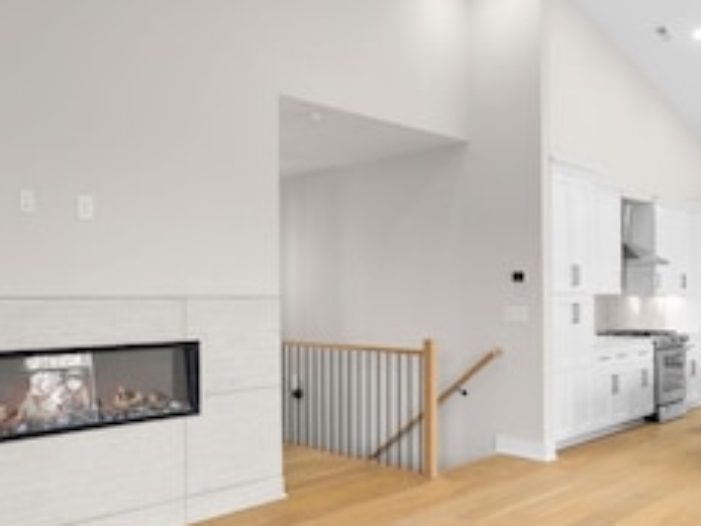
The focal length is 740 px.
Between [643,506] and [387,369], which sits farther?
[387,369]

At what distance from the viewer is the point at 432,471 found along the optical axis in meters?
5.12

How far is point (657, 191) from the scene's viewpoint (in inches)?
312

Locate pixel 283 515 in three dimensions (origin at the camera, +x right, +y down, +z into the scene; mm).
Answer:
(-392, 1467, 4211)

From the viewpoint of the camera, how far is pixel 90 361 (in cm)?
371

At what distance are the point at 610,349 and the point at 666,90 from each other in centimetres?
302

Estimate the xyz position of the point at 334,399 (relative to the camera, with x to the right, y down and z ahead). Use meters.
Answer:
(-0.16, 1.26, 6.68)

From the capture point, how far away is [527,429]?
567cm

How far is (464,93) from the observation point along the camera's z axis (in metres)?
6.03

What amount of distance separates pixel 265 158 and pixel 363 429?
2953 mm

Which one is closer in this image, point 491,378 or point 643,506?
point 643,506

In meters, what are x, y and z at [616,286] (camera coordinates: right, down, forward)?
(2.39, 0.24, 6.79)

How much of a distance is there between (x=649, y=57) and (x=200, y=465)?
585 cm

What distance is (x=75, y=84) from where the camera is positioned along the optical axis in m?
3.71

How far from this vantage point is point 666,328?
815 cm

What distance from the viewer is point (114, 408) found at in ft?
12.5

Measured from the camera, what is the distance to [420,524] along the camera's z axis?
4.07m

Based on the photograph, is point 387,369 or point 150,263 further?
point 387,369

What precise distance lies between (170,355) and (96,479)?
0.76m

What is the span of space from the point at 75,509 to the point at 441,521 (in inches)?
77.0

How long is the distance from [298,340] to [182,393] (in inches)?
118
